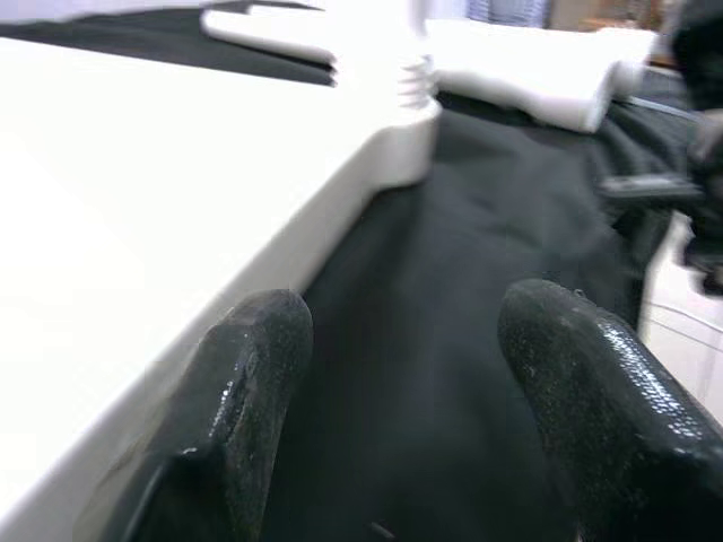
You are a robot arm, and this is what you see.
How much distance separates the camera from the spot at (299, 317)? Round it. Maybe 10 centimetres.
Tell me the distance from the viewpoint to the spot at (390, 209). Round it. Roughly 25 centimetres from the viewpoint.
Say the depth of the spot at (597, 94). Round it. It's 30 centimetres away.
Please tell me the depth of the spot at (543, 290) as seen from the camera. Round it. Its depth is about 9 centimetres.
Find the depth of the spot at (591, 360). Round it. The camera is 7 centimetres from the spot at (591, 360).
